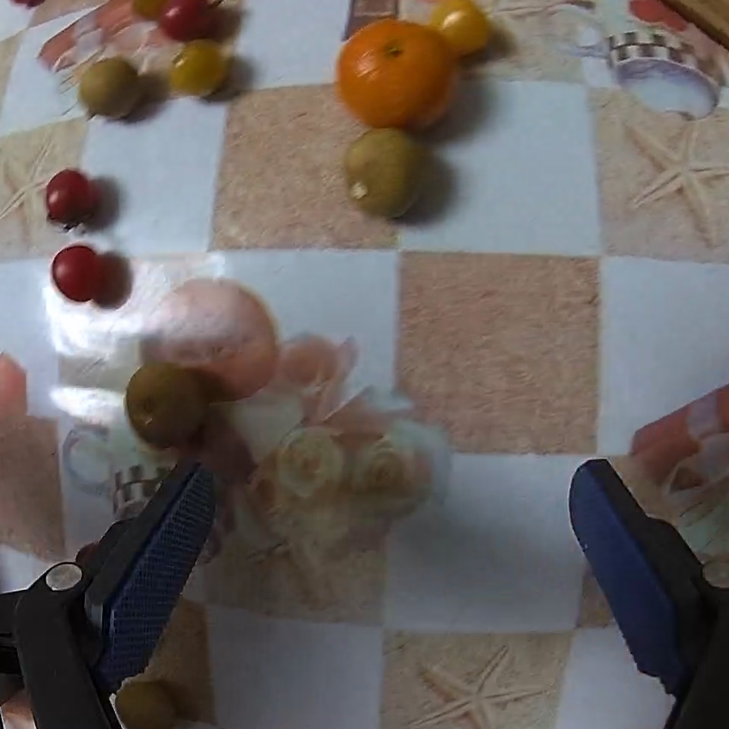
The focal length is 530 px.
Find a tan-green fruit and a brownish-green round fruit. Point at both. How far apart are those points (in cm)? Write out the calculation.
Tan-green fruit: pixel (386, 162), depth ≈ 14.7 cm
Brownish-green round fruit: pixel (110, 85), depth ≈ 16.5 cm
Offset across the image ≈ 11.5 cm
Depth offset = 16.5 − 14.7 = 1.8 cm
Straight-line distance = √(offset across the image² + depth offset²) = √(11.5² + 1.8²) = 11.6 cm
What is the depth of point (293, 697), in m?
0.16
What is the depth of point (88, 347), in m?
0.18
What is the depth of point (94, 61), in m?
0.19
